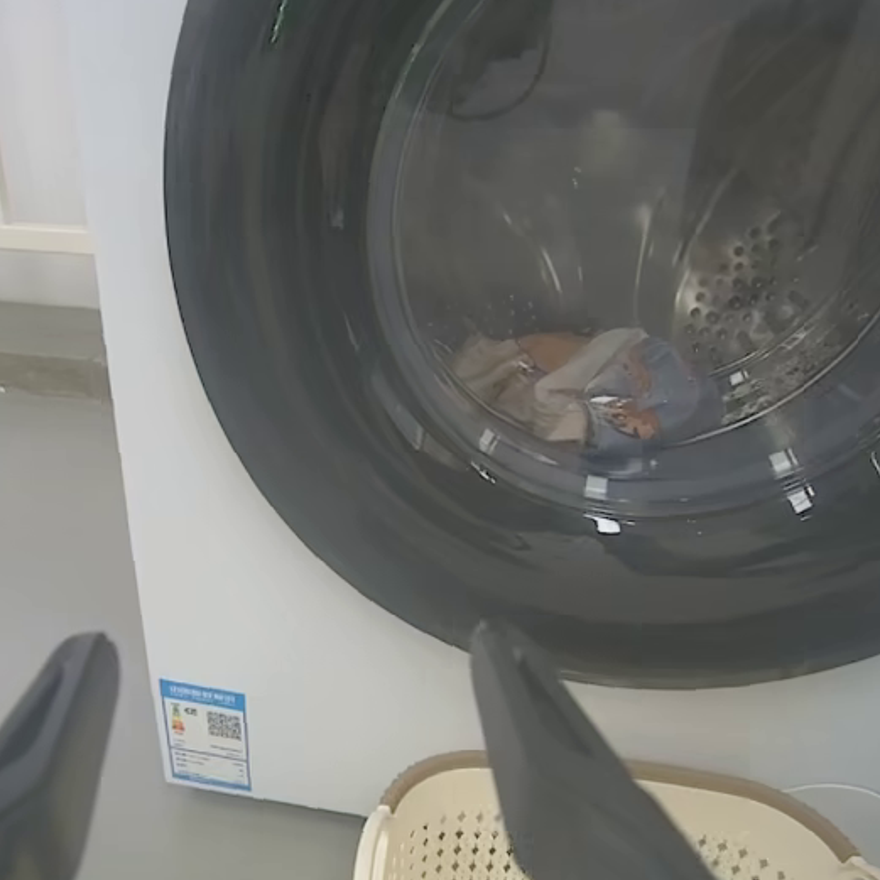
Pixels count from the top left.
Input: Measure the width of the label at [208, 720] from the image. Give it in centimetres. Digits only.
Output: 7.2
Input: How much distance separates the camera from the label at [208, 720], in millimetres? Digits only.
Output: 670
